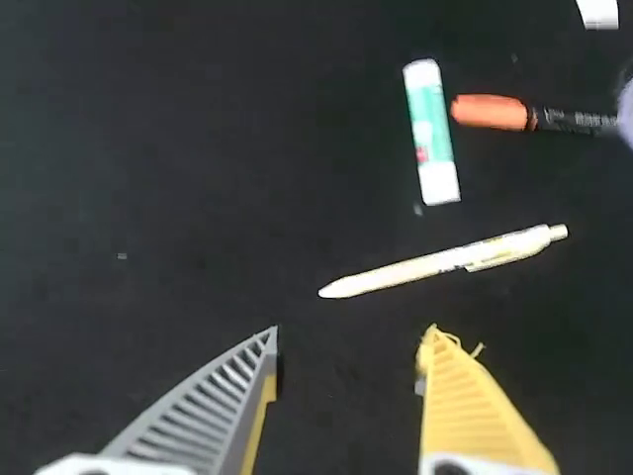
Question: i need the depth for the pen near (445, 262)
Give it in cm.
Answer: 26.9

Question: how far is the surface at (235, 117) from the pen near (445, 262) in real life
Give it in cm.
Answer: 15.5

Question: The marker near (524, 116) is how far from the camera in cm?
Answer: 26.1

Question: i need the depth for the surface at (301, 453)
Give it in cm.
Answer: 28.0

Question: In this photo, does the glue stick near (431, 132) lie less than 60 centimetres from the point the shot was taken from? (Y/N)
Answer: Y

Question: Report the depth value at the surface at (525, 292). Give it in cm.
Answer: 26.6

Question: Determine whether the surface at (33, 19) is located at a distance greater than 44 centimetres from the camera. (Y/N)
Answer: N

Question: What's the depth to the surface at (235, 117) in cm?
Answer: 27.8

